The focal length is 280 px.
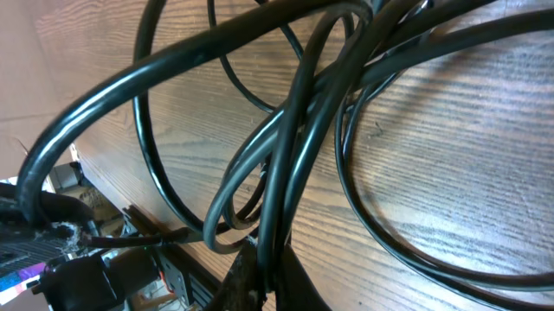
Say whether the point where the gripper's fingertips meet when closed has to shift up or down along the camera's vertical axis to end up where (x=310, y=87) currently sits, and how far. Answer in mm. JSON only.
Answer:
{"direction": "up", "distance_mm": 53}

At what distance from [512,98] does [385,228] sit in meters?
0.095

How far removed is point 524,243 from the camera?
0.125m

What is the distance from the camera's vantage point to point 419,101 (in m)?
0.138

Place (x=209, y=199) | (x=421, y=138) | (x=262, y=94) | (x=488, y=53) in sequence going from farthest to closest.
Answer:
(x=209, y=199), (x=262, y=94), (x=421, y=138), (x=488, y=53)

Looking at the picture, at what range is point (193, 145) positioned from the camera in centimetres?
31.2

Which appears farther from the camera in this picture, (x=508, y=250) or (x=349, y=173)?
(x=349, y=173)

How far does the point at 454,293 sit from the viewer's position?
6.11 inches

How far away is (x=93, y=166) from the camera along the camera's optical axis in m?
0.732

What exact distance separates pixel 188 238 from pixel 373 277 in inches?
4.98

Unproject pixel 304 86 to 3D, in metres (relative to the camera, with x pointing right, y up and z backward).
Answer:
(0.008, 0.018, -0.074)

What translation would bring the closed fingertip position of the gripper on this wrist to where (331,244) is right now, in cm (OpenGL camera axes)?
(4.3, -3.2, -11.5)

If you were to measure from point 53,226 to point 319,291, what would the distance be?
0.682 ft

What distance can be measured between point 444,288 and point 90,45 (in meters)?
0.555

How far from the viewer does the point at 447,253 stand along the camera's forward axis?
0.151 m

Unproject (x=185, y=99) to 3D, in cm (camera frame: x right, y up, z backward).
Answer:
(-9.3, 5.7, -29.4)

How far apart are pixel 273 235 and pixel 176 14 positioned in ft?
0.839

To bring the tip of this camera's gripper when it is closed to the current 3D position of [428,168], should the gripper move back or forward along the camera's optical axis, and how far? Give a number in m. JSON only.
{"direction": "forward", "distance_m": 0.050}

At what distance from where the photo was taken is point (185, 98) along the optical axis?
293 mm

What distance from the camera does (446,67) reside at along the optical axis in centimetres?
12.6

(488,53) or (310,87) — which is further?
(488,53)

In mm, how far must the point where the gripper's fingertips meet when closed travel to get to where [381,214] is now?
102

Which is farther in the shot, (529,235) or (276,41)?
(276,41)

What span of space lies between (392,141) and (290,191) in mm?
101

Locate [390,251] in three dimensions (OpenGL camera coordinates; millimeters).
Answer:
(71, -60, -171)

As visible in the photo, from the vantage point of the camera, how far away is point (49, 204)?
83mm

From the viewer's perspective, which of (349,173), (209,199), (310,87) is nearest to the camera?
(310,87)
